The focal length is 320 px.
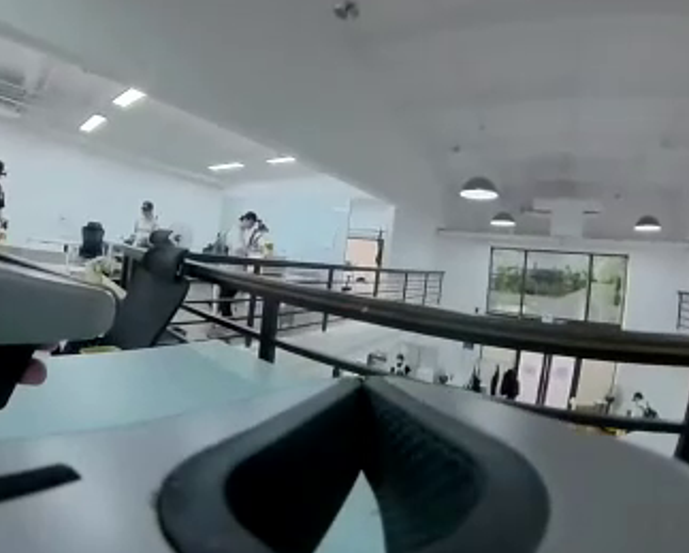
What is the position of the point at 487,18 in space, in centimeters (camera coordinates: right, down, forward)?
(140.7, -251.3, 237.3)

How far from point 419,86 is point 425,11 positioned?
1345 mm

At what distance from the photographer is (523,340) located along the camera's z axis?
2.474 ft

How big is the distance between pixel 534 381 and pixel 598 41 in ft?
24.19

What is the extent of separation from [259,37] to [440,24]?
73.57 inches

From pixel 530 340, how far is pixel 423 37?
3508 mm

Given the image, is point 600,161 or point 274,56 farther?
point 600,161

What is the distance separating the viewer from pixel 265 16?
95.34 inches

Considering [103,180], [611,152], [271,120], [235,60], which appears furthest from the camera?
[103,180]

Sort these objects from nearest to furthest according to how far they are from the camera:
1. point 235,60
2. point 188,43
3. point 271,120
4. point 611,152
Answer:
point 188,43 < point 235,60 < point 271,120 < point 611,152

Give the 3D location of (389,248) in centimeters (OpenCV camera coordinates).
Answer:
(84.1, -51.1, 598.1)

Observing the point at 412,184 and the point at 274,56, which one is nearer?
the point at 274,56

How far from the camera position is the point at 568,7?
193.8cm

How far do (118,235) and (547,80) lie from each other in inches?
338.91

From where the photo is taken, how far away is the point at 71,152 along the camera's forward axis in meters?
5.35

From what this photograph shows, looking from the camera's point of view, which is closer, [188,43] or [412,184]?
[188,43]

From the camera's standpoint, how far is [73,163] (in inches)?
215.04

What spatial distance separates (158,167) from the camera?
21.977 ft

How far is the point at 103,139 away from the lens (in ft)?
19.33

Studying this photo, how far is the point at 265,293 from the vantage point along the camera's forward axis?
1257 mm

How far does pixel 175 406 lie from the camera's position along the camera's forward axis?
27.26 inches

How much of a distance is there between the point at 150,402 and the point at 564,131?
18.291 feet

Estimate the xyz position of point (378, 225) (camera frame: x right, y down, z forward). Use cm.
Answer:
(65.8, -98.0, 611.5)
